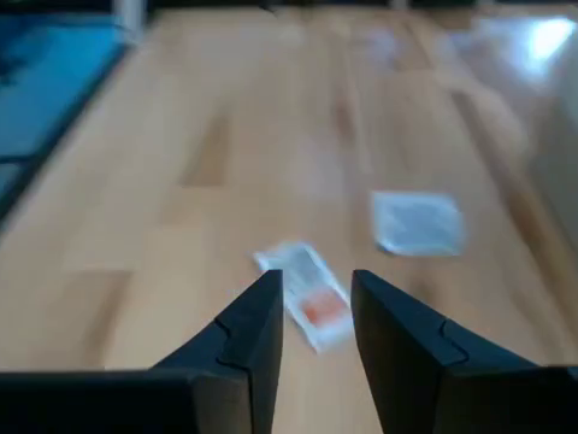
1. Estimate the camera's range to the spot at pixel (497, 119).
approximately 32.2 cm
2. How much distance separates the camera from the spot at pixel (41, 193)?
approximately 27.2 cm
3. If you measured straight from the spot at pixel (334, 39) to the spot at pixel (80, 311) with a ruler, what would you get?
approximately 38.6 cm
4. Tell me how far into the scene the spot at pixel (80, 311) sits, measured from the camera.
approximately 20.5 cm
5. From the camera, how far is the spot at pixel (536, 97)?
approximately 34.6 cm
